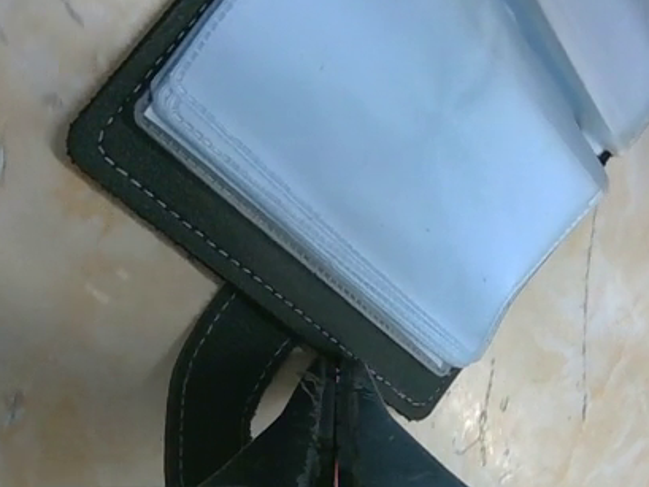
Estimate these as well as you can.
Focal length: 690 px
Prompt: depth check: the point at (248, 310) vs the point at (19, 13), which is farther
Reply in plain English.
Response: The point at (248, 310) is further.

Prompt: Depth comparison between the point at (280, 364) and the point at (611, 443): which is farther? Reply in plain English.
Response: Looks like the point at (611, 443).

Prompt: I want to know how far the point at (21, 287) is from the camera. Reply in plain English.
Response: The depth is 11.7 cm.

